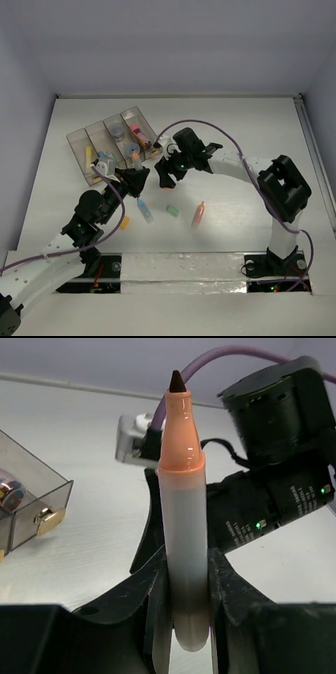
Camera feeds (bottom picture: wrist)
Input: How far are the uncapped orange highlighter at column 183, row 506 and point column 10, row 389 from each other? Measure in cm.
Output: Close to 56.1 cm.
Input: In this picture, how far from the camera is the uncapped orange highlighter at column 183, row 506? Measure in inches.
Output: 3.7 in or so.
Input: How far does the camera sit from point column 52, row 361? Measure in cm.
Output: 61.7 cm or so.
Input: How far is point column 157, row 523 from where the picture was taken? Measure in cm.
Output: The camera is 30.6 cm from point column 157, row 523.
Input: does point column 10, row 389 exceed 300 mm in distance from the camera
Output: Yes.
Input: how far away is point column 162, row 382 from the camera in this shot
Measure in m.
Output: The camera is 0.759 m from point column 162, row 382.
